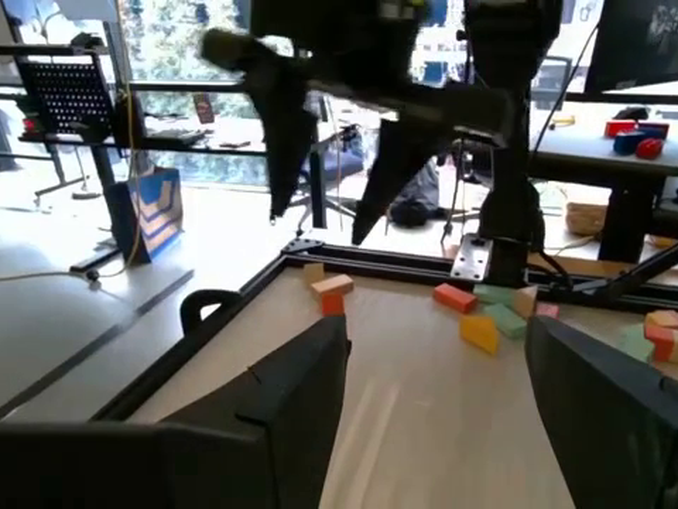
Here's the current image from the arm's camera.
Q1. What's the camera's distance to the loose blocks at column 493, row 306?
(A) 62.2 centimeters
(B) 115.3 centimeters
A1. A

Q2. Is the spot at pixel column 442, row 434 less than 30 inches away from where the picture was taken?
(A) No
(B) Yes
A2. B

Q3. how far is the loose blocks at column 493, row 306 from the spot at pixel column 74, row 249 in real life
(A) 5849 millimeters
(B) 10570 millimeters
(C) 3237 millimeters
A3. C

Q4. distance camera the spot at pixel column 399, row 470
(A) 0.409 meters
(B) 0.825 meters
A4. A

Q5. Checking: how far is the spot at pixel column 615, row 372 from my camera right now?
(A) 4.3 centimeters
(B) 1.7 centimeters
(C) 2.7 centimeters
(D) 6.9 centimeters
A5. D

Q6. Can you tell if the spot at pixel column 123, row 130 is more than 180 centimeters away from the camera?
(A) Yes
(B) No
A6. A

